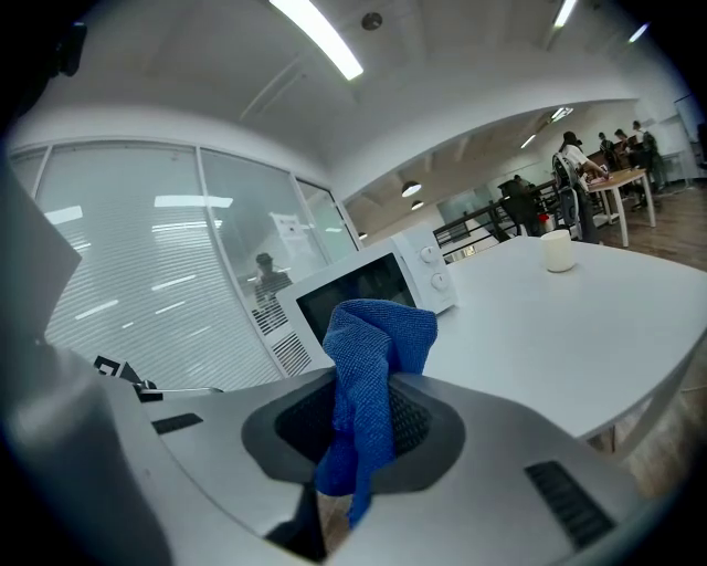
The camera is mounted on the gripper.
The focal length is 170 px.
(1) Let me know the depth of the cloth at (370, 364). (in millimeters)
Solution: 88 mm or so.
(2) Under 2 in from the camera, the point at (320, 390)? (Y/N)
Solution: N
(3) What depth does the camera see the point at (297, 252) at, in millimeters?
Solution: It's 1431 mm away.
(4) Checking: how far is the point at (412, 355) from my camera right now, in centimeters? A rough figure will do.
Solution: About 10 cm.
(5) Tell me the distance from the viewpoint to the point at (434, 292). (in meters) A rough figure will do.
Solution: Depth: 0.41 m.
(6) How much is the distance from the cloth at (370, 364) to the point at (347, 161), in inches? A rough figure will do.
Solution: About 127 in, straight-line.
